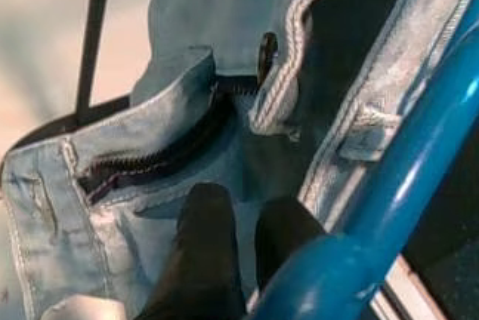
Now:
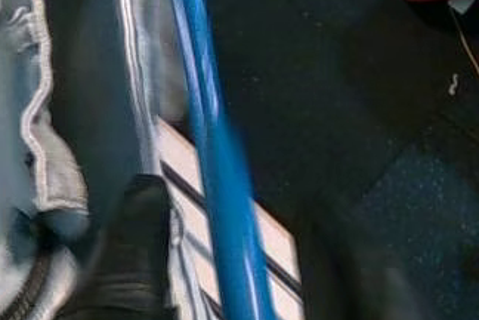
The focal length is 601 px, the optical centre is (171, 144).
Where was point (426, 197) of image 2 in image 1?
out of view
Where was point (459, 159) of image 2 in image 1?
out of view
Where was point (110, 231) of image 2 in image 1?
on the gripper
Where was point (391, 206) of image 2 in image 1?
out of view
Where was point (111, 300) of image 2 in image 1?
on the gripper
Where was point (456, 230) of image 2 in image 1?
out of view
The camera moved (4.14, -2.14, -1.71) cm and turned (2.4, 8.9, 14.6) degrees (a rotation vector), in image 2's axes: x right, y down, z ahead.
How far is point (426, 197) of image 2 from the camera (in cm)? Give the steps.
Same point in image 1: out of view, so can't triangulate
Depth by eye ≈ 106.2 cm
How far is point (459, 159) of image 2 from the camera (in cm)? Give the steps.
Same point in image 1: out of view, so can't triangulate
Depth by eye ≈ 112.7 cm
